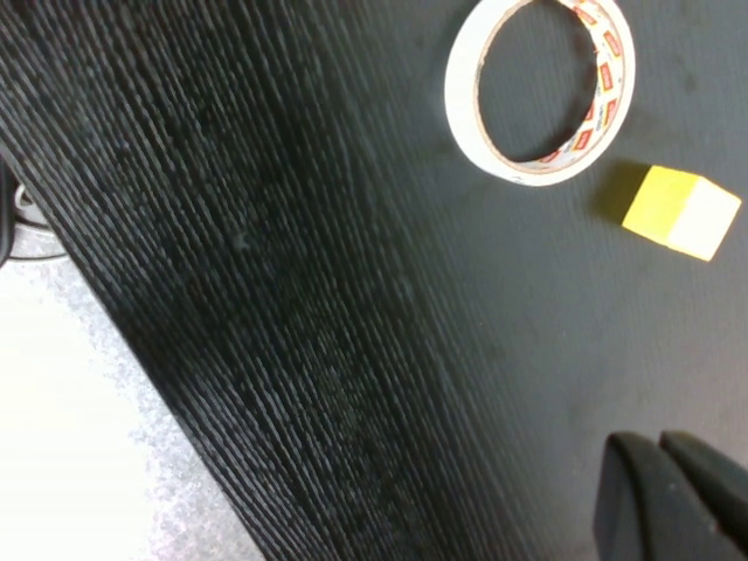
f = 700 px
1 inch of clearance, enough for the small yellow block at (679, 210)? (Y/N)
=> N
